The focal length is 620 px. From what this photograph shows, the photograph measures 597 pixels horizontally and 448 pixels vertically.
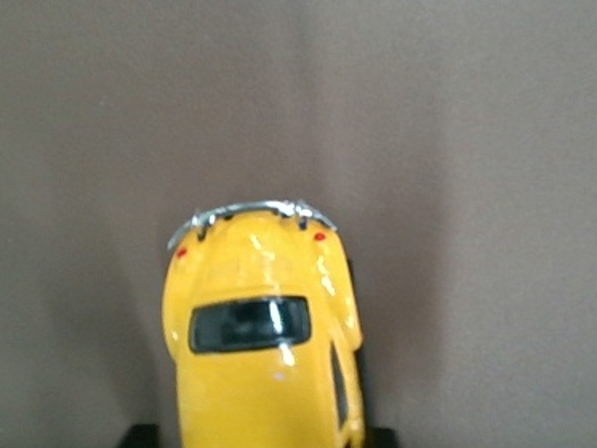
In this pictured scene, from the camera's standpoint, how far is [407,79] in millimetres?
148

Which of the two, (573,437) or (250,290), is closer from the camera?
(250,290)

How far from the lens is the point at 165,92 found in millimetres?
152

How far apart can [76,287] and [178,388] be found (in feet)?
0.15

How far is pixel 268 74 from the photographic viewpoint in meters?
0.15

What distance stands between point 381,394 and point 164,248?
0.07 metres

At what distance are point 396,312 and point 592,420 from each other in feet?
0.20

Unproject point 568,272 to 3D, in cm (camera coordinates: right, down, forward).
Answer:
(6.8, 1.2, 15.4)

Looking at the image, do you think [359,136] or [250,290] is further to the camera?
[359,136]

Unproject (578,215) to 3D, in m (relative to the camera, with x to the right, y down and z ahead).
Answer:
(0.069, -0.002, 0.151)

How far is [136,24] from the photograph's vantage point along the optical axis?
0.489ft

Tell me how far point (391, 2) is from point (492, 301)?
0.08 metres

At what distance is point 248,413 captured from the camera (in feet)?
0.41

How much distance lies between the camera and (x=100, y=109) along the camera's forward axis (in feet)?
0.50

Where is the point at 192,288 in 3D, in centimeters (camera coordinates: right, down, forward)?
(-2.2, 1.4, 13.2)

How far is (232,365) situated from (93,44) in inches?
3.32

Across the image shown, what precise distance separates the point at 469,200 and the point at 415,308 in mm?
30

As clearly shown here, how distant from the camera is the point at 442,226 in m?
0.15

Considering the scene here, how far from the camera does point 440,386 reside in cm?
16.1

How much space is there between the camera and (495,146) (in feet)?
0.49
